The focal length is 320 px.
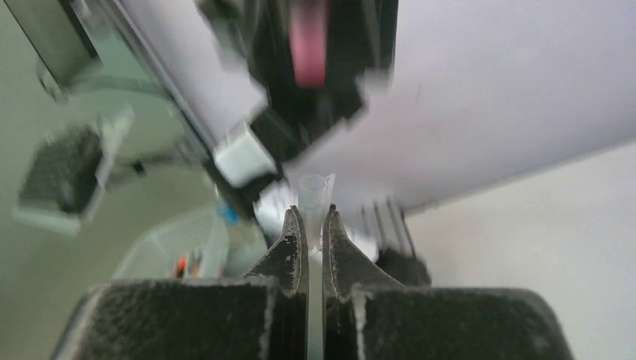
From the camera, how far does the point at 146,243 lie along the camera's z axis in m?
0.83

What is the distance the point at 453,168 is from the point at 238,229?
0.53 meters

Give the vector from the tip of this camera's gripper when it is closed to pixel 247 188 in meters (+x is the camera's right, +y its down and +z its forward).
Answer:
(-0.102, -0.005, 0.309)

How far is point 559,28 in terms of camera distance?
1.757ft

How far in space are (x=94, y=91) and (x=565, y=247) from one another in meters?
0.83

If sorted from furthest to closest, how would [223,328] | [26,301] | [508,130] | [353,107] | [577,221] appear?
[26,301] > [508,130] > [577,221] > [353,107] > [223,328]

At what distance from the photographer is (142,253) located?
0.81 meters

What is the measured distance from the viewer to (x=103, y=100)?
597 mm

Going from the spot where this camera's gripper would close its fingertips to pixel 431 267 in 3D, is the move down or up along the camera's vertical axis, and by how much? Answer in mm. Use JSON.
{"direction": "down", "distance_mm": 129}

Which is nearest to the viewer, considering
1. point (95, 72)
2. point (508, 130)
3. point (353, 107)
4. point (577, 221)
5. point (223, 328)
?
point (223, 328)

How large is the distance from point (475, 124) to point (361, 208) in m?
0.29

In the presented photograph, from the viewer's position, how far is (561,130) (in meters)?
0.63

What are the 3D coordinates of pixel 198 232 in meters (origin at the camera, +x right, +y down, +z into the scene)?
(-0.317, 0.137, 0.837)

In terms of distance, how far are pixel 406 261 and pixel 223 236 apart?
20.12 inches

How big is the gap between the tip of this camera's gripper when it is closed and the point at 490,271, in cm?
44.5

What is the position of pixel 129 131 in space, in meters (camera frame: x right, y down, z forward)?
(-0.364, -0.092, 0.611)

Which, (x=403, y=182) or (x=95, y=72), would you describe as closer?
(x=95, y=72)

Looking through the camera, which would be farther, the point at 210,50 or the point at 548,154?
the point at 548,154

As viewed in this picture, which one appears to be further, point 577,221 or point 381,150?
point 381,150

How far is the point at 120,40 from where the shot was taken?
527mm

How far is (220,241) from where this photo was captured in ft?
2.48

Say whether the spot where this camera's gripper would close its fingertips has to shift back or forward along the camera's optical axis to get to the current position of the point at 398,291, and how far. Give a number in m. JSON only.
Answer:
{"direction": "back", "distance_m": 0.116}

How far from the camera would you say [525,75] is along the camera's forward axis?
0.58 meters

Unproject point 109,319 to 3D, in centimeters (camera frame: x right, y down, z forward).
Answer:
(-2.1, 1.4, 3.2)

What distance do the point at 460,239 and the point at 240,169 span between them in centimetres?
39.2

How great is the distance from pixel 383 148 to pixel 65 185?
53.2cm

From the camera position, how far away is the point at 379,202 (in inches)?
28.43
